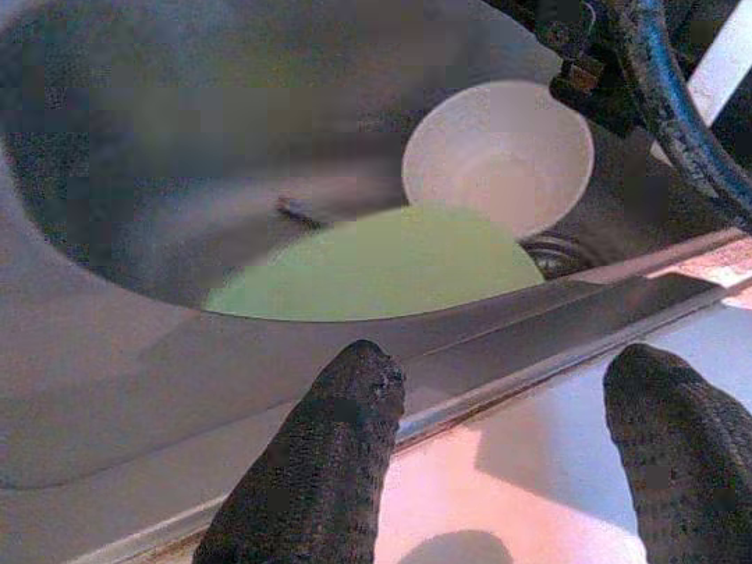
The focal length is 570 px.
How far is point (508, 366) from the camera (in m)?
0.151
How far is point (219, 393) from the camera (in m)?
0.135
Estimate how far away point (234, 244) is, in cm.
43.5
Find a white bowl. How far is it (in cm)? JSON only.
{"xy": [503, 152], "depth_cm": 50.6}
